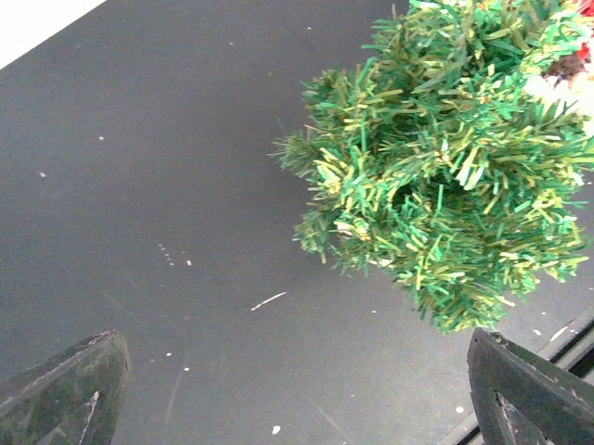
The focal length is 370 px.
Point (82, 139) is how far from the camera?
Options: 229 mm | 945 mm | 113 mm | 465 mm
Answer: 465 mm
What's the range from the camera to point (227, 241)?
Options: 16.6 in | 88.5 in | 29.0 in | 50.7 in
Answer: 16.6 in
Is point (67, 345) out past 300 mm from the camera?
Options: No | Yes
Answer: Yes
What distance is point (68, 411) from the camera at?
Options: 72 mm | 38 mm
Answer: 72 mm
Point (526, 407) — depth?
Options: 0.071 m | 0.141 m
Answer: 0.071 m
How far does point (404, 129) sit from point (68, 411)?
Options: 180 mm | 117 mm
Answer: 180 mm
